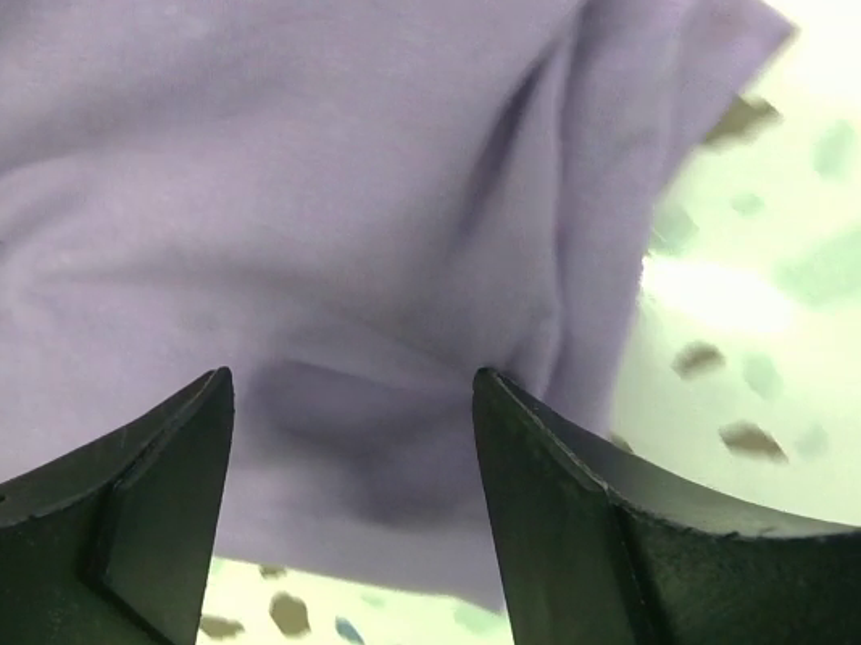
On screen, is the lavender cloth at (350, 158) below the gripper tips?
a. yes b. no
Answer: b. no
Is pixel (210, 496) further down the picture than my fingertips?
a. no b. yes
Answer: b. yes
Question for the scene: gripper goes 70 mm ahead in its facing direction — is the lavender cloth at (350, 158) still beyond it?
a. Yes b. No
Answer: b. No
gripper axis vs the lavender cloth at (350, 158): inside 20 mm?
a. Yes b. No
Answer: b. No
